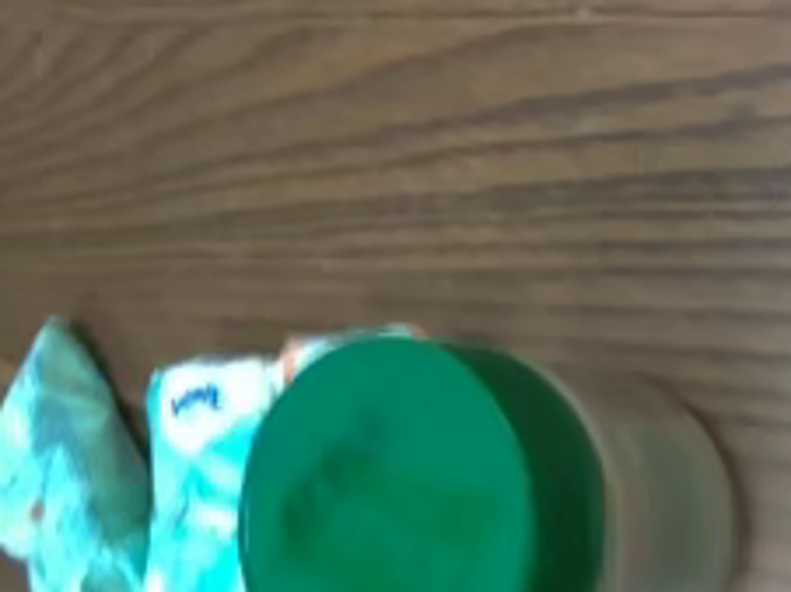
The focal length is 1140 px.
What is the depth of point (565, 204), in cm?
27.3
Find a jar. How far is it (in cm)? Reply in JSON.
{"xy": [491, 499], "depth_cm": 18.1}
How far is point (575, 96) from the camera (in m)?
0.273
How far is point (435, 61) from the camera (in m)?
0.302
